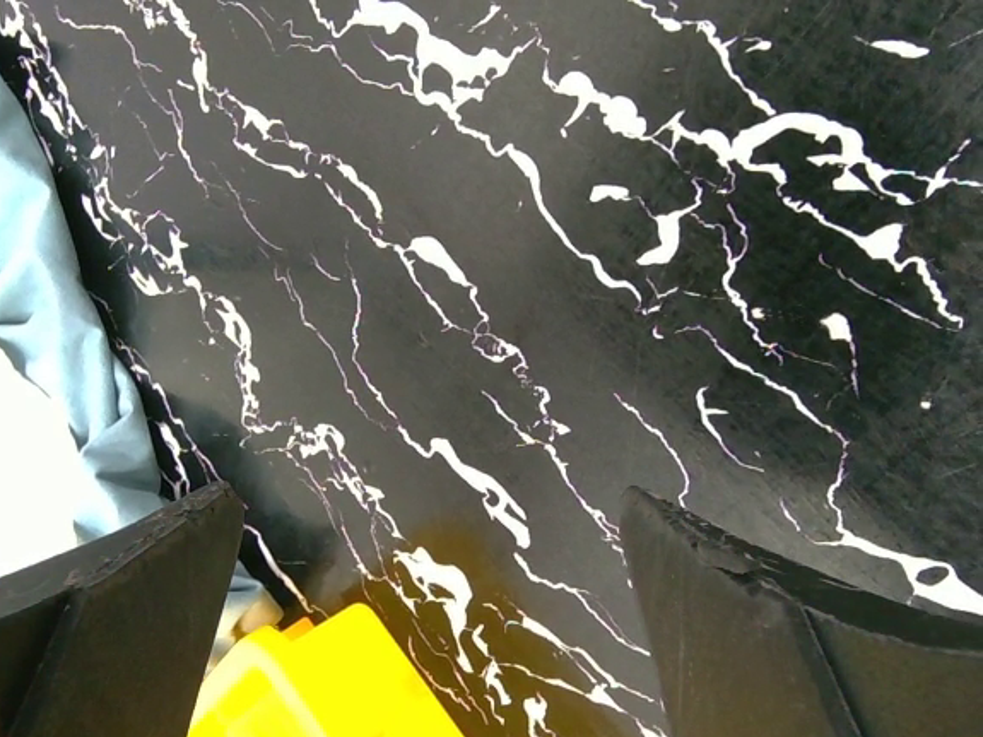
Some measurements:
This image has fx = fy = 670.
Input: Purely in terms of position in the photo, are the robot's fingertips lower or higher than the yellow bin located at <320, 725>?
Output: In the photo, the robot's fingertips appear higher than the yellow bin located at <320, 725>.
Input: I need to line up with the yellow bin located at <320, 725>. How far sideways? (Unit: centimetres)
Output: I'd say 4.2 centimetres left.
